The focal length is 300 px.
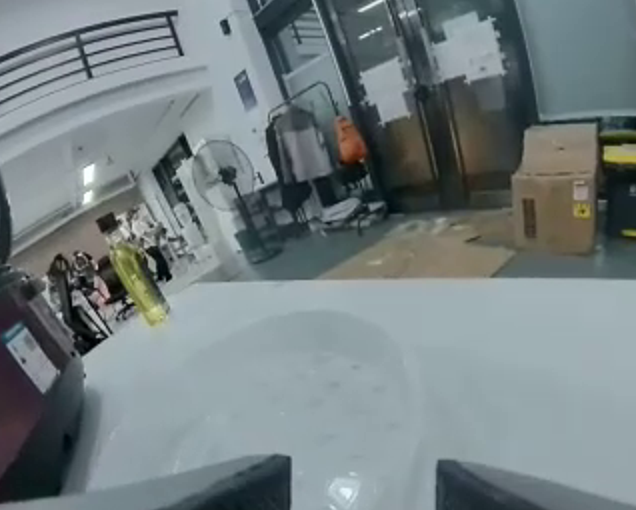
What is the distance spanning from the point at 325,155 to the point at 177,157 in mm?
4273

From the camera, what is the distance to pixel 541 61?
69.40 inches

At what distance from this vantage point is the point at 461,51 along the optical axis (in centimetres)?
212.9

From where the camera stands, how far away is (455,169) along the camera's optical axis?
2633mm

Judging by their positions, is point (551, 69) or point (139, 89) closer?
point (551, 69)

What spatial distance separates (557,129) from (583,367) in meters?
2.266

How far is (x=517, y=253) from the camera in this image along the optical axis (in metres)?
1.669

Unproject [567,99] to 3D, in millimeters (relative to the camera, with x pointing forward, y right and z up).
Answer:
(1747, 1773, 1263)

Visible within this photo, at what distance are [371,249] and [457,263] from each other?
89.5cm

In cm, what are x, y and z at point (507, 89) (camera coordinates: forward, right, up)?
(201.0, 140.5, 136.5)

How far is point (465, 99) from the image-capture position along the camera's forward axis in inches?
90.18

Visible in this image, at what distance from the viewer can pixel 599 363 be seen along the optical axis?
12.8 cm

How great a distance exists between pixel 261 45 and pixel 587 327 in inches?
167.22

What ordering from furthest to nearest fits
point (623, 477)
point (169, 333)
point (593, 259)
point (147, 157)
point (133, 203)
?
point (133, 203), point (147, 157), point (593, 259), point (169, 333), point (623, 477)

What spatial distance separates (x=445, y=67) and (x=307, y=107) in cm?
149.7

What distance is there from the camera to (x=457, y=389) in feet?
0.537

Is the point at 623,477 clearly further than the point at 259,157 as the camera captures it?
No

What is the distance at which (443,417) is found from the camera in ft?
0.492

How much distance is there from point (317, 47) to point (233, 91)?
4.118 ft

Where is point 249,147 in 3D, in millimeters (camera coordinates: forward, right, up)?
(4084, -934, 1459)

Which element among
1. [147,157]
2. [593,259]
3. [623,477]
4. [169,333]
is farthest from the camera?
[147,157]

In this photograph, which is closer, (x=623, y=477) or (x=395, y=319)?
(x=623, y=477)

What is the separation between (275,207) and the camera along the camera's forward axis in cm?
408.6
